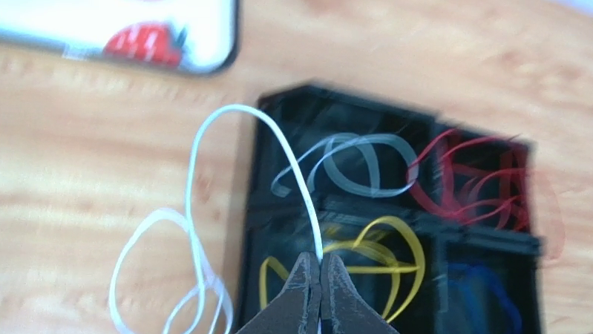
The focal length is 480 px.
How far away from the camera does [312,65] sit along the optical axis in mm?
566

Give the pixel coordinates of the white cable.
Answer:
(189, 174)

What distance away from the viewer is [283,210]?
42.0cm

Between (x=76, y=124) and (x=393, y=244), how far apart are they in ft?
1.030

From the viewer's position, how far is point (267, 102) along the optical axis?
483mm

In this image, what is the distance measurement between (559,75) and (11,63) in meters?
0.710

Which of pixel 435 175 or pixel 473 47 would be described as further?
pixel 473 47

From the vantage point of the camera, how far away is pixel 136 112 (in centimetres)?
47.4

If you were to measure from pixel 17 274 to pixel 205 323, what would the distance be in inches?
6.18

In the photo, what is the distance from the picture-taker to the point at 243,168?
1.611 ft

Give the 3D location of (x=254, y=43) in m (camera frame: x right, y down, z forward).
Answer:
(-0.045, -0.136, 0.549)

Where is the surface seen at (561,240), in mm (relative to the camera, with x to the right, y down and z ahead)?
(350, 96, 609)

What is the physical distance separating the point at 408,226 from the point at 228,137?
201mm

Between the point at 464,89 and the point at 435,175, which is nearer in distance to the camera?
the point at 435,175

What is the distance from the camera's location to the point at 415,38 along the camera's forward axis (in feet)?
2.095

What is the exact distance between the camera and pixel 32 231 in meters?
0.407

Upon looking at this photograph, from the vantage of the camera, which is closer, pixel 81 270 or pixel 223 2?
pixel 81 270

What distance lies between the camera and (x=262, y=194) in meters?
0.442
